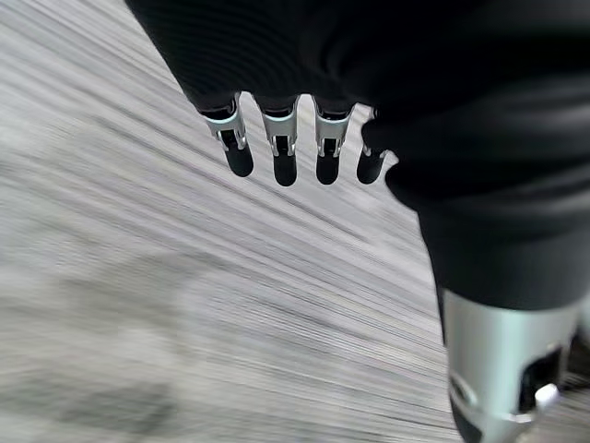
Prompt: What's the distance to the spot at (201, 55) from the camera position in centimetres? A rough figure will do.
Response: 7 cm

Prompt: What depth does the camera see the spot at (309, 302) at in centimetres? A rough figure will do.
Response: 34 cm

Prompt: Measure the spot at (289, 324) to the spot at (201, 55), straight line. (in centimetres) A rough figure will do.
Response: 29 cm

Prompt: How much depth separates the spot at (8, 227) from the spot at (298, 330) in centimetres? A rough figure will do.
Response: 10 cm

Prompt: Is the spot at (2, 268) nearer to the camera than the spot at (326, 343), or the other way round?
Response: the spot at (2, 268)

